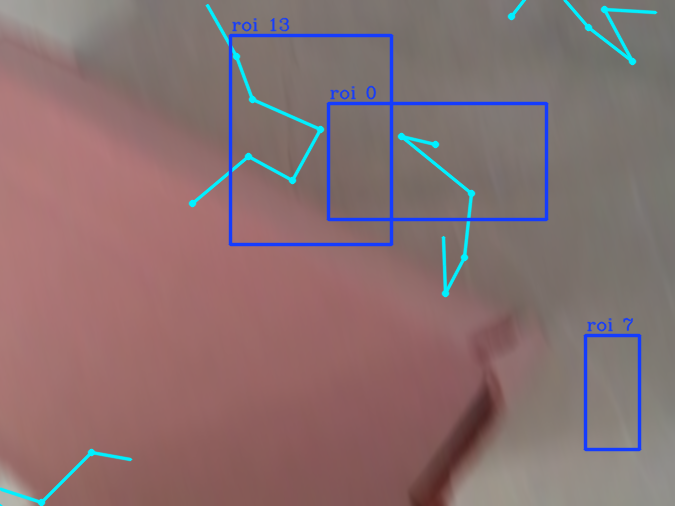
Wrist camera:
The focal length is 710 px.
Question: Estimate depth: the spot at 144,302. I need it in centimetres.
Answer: ~8.2 cm

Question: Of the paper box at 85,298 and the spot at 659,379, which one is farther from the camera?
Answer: The spot at 659,379

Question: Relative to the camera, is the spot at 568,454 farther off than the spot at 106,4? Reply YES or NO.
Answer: NO

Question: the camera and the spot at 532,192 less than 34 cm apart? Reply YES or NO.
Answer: YES

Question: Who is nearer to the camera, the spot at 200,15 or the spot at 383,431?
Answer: The spot at 383,431

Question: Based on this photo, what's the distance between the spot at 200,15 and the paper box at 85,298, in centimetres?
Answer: ~13.0 cm

